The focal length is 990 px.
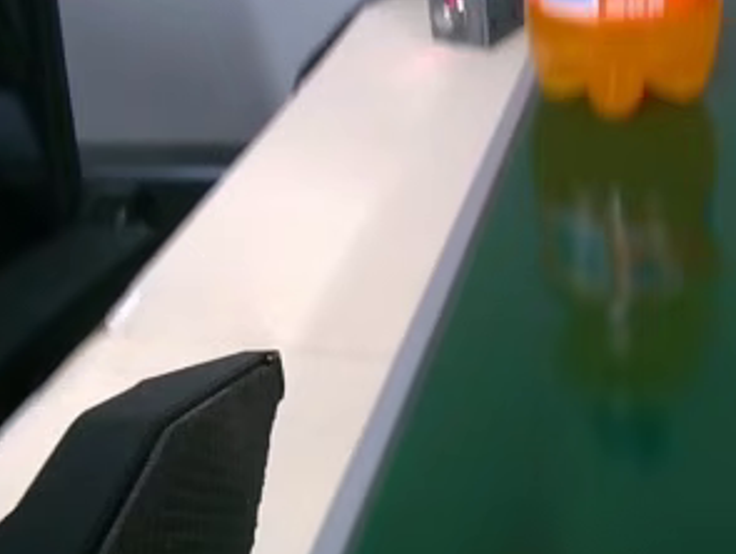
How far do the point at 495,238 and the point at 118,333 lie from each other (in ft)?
0.60

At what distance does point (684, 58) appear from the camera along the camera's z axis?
1.003 feet

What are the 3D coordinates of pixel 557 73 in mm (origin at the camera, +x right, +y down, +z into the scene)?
(63, -68, 325)

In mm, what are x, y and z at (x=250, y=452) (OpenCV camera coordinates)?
(-11, 17, 96)

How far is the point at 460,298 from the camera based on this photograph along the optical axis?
0.797ft

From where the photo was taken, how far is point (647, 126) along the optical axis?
0.988ft

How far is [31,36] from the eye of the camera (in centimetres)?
78.5

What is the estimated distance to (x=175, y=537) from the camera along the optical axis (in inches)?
2.98

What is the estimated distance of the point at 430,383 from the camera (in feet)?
0.71

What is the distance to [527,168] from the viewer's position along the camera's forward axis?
0.963 feet

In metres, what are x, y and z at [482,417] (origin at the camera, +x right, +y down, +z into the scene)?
(0.024, 0.029, 0.204)

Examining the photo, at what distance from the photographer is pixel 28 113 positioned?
82.2cm

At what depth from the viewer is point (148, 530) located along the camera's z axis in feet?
0.23
